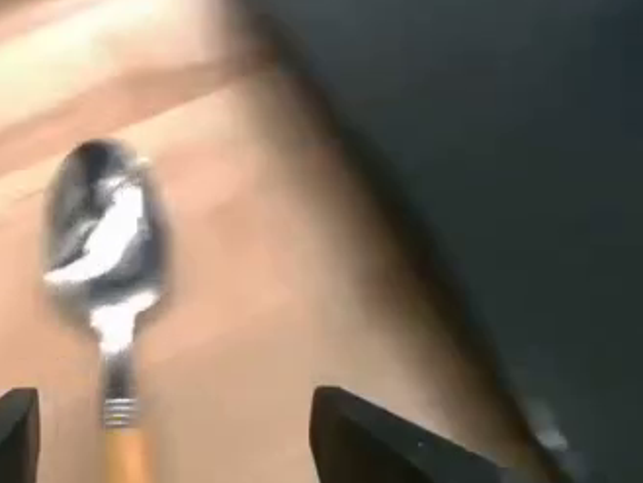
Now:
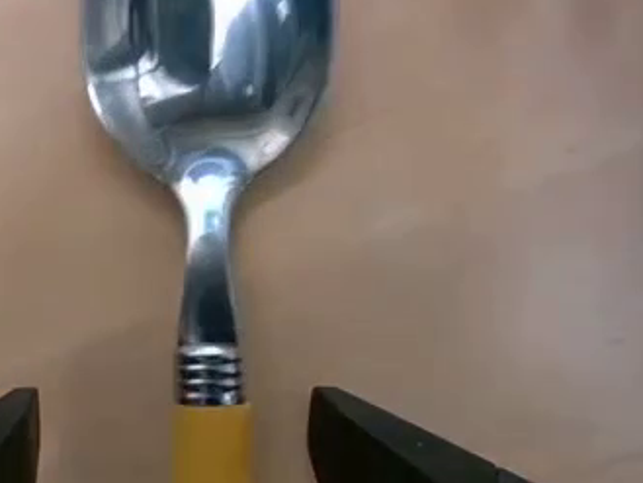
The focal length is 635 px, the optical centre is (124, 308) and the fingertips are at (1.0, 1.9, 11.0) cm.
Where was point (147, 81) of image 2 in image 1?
[80, 270]
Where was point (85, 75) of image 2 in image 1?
[45, 272]
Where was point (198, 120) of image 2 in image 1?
[107, 288]
